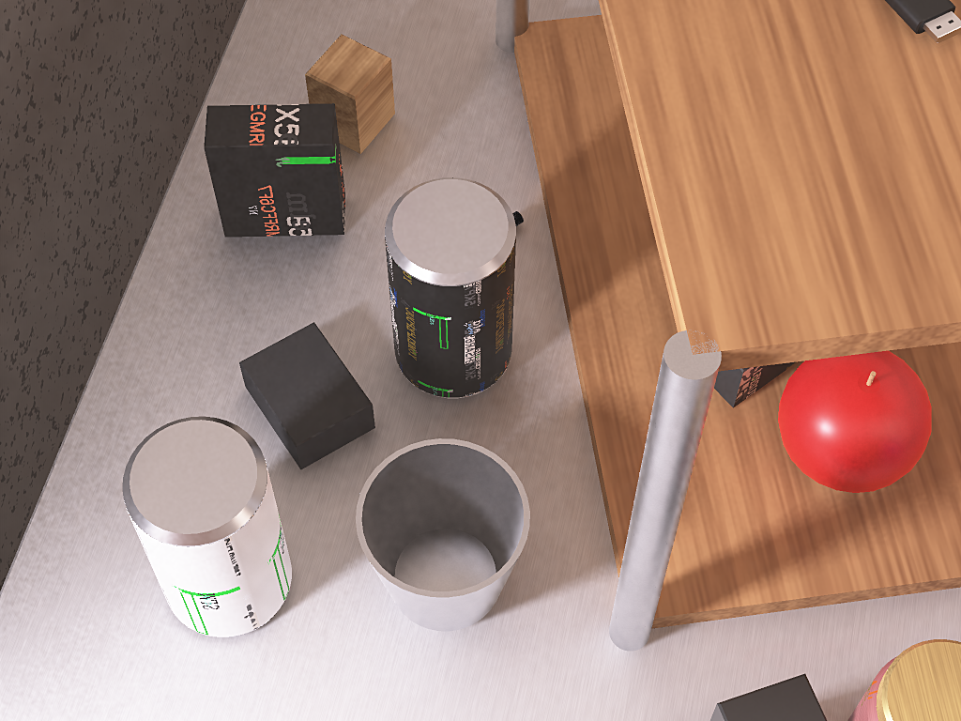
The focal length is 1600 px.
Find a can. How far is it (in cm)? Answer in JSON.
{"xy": [209, 525], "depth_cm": 71.5}
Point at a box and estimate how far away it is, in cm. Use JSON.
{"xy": [308, 395], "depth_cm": 85.6}
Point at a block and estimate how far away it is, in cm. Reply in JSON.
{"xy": [354, 90], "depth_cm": 93.1}
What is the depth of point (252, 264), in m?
0.933
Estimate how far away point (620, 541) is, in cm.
82.8
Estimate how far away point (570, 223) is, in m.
0.930
